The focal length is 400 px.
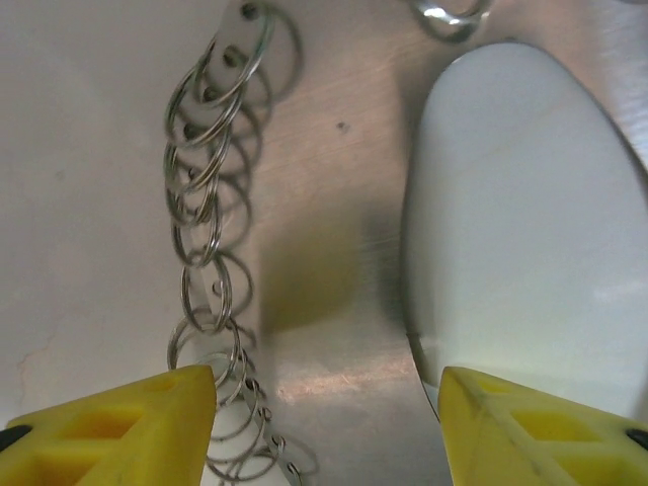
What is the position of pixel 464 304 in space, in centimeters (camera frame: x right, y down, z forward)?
(3.1, 1.3, 8.7)

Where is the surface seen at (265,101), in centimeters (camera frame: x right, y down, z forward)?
(-1.2, -3.1, 8.6)

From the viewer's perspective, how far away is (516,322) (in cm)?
8.5

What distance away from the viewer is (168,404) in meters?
0.07

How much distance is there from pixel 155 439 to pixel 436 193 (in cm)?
6.8

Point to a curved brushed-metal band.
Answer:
[334, 304]

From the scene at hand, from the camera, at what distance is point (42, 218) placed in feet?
0.40

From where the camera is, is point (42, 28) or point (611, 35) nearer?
point (611, 35)

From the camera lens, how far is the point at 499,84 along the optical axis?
71mm

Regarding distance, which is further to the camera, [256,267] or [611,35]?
[256,267]

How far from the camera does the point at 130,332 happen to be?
125 millimetres

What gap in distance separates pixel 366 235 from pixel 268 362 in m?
0.05

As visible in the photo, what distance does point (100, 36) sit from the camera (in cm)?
9.3

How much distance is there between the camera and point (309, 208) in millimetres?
91

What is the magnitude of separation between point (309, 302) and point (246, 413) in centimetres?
4.7

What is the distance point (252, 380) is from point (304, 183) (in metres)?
0.06

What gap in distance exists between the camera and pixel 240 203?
0.10 meters
